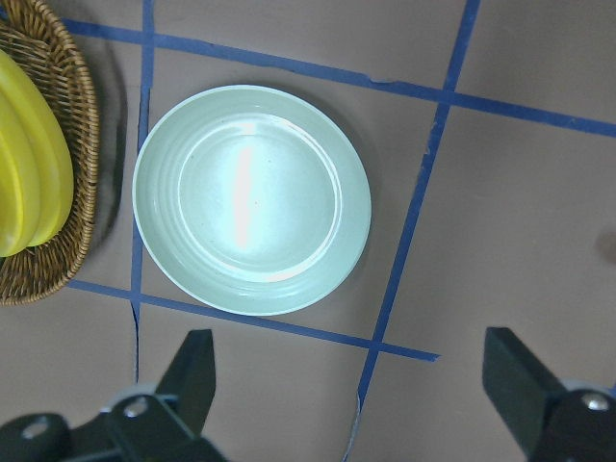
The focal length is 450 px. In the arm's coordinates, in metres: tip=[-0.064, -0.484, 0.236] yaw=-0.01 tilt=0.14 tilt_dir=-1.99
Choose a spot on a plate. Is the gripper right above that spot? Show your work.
Plate: pixel (251, 192)
Going straight down, the gripper lands at: (350, 188)
Gap right in the image: about -0.084 m
Gap up in the image: about -0.007 m
Image right, in the arm's axes = (cos(yaw), sin(yaw)) = (cos(-0.01), sin(-0.01)) = (1.000, -0.010)
Image up, in the arm's axes = (-sin(yaw), cos(yaw)) = (0.010, 1.000)
Move = gap right * image right + gap up * image up = -0.084 * (1.000, -0.010) + (-0.007) * (0.010, 1.000) = (-0.084, -0.006) m
Goal = tip + move = (-0.064, -0.484) + (-0.084, -0.006) = (-0.148, -0.490) m
Distance to move = sqrt((-0.084)^2 + (-0.006)^2) = 0.084 m
Lined up (within 0.02 m)? 0.084 >= 0.02, so no
